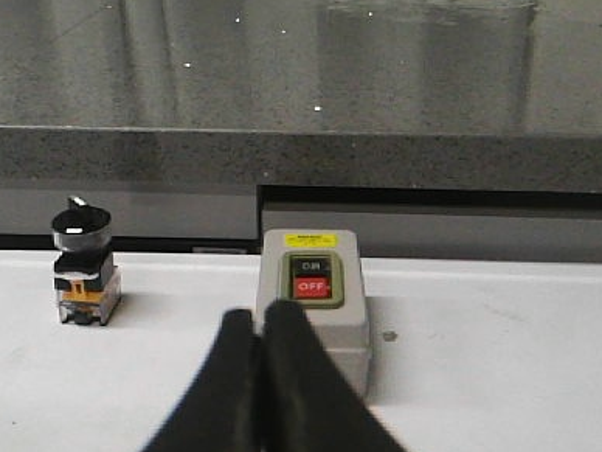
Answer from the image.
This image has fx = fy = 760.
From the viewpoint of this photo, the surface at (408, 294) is 506 mm away.
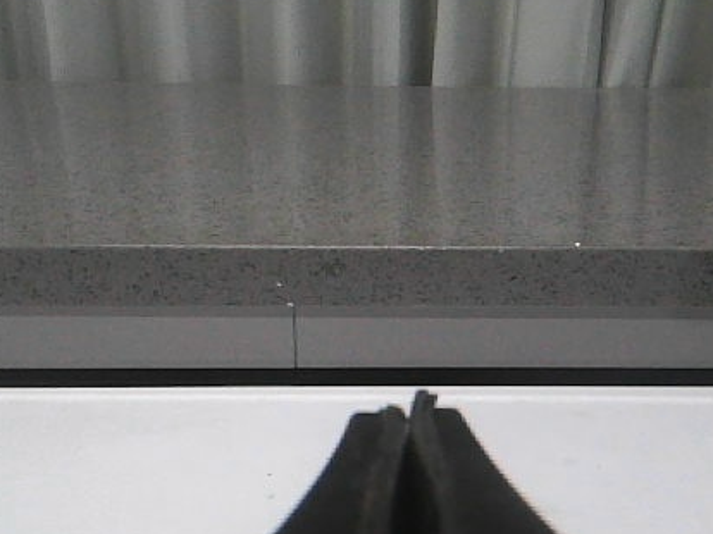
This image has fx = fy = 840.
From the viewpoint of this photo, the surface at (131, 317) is 547 mm away.
